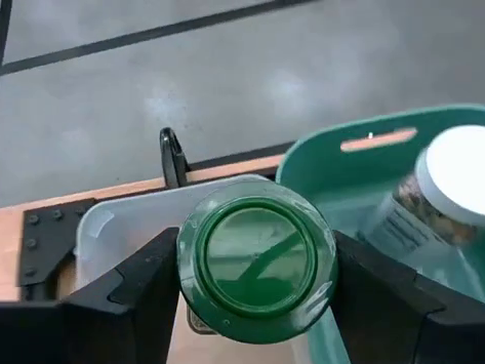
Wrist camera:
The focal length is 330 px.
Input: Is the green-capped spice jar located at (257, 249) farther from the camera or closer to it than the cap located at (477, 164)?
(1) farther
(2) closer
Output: 2
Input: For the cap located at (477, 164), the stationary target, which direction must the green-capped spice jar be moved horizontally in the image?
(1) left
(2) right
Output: 2
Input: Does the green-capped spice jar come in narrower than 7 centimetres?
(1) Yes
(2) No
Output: 1
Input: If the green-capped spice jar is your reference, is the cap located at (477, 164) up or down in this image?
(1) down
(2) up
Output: 2
